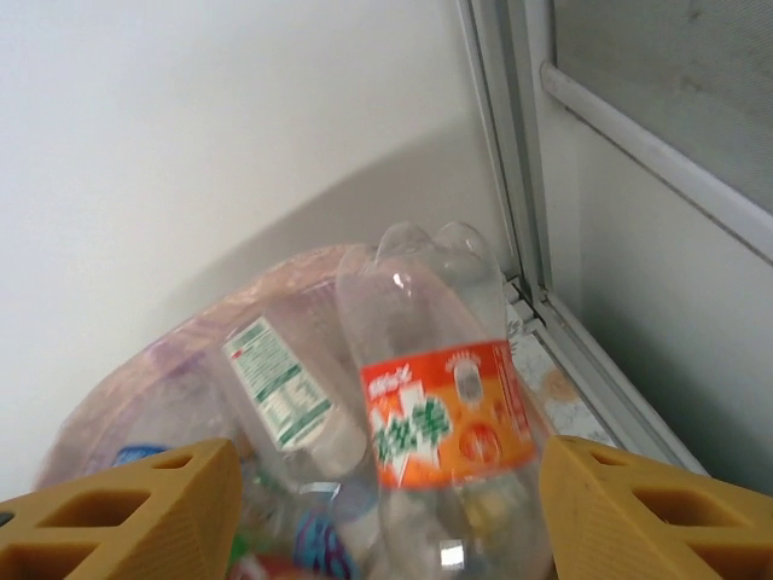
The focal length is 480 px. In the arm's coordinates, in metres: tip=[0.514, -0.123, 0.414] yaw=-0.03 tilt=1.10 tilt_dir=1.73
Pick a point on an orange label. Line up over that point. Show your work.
Orange label: at (447, 423)
Going straight down, the gripper lands at: (468, 520)
Offset right in the picture: about -0.001 m
Offset up in the picture: about 0.026 m
Picture right, in the arm's axes = (cos(yaw), sin(yaw)) = (cos(-0.03), sin(-0.03)) = (1.000, -0.030)
Picture up, in the arm's axes = (-sin(yaw), cos(yaw)) = (0.030, 1.000)
Move = offset right * picture right + offset up * picture up = -0.001 * (1.000, -0.030) + 0.026 * (0.030, 1.000) = (0.000, 0.026) m
Goal = tip + move = (0.514, -0.123) + (0.000, 0.026) = (0.514, -0.097) m
Distance to move = sqrt(0.000^2 + 0.026^2) = 0.026 m
Lined up already (within 0.02 m)? 0.026 >= 0.02, so no
